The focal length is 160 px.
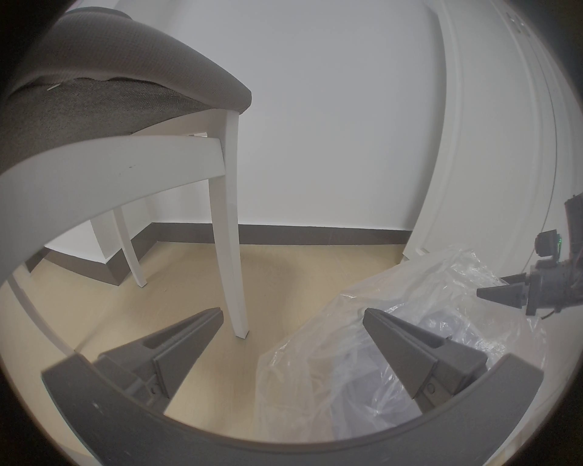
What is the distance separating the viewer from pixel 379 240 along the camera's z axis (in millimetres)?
774

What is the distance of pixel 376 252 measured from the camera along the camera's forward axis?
0.722 m

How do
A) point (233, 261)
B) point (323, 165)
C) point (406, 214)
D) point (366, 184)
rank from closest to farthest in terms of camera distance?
point (233, 261)
point (323, 165)
point (366, 184)
point (406, 214)

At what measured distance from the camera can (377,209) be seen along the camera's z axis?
0.688m

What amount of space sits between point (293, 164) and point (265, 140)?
0.430 ft

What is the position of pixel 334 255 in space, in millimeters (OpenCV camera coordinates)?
(185, 97, 663)

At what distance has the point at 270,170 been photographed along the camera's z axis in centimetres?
54.1

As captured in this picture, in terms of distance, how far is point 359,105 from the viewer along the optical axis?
0.457 meters

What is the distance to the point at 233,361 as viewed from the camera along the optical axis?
0.863ft

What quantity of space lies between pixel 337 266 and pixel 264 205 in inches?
14.72

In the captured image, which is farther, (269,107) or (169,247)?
(169,247)

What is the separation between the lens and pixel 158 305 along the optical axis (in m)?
0.334

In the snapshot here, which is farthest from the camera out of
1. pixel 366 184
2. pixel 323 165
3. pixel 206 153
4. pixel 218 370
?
pixel 366 184

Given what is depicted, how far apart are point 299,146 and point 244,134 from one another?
193mm

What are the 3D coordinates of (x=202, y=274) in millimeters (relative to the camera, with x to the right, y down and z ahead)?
(-298, 136, 475)

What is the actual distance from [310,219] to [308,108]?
425mm

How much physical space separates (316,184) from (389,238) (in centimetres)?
53.2

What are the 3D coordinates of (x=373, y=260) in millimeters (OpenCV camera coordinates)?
(369, 122, 659)

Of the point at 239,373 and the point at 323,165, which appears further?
the point at 323,165

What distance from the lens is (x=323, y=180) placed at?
586 mm

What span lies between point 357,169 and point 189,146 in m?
0.628

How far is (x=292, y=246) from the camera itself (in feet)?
2.267

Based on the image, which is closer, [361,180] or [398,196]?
[361,180]
